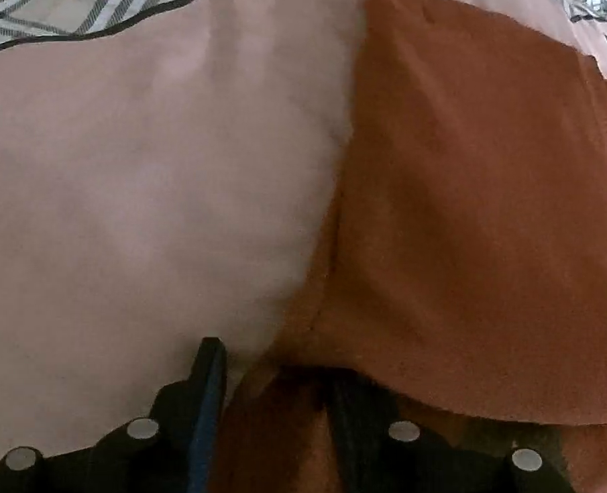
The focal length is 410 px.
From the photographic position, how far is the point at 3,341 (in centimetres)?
10.3

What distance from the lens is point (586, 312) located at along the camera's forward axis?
14.1cm

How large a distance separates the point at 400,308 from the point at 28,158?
0.142 metres

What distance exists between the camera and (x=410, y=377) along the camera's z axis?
116mm

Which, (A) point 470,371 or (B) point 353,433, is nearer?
(B) point 353,433

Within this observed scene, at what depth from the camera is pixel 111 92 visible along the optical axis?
15.0 cm

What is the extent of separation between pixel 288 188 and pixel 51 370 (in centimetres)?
10.6

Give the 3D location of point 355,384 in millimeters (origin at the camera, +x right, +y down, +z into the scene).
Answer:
(14, 37, 107)

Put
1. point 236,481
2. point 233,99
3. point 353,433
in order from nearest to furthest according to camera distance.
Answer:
point 353,433 → point 236,481 → point 233,99

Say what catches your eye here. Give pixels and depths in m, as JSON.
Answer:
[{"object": "pink sheet", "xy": [47, 231], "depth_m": 0.121}, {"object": "rust-orange small garment", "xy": [483, 211], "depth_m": 0.147}]

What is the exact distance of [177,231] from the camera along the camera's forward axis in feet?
0.448

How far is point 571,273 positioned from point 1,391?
0.705 ft

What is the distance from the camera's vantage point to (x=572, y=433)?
0.459ft

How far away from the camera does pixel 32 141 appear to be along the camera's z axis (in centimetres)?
13.0

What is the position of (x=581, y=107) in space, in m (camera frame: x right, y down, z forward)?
(0.179, -0.087, 0.210)

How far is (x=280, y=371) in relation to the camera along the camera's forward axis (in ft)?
0.392

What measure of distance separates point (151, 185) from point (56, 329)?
0.060 meters

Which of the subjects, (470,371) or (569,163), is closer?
(470,371)
